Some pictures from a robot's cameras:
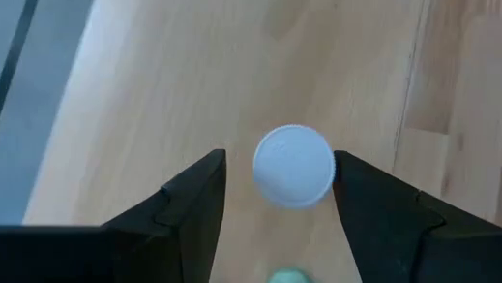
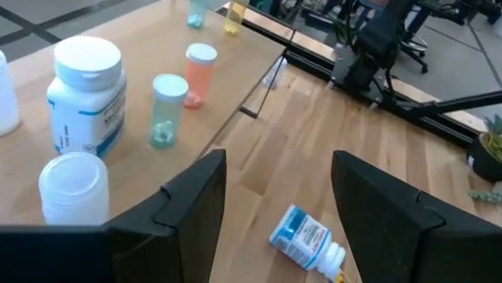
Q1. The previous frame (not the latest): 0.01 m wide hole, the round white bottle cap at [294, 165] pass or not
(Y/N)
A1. N.

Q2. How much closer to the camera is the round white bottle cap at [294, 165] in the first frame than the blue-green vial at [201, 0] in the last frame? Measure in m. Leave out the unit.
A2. 0.315

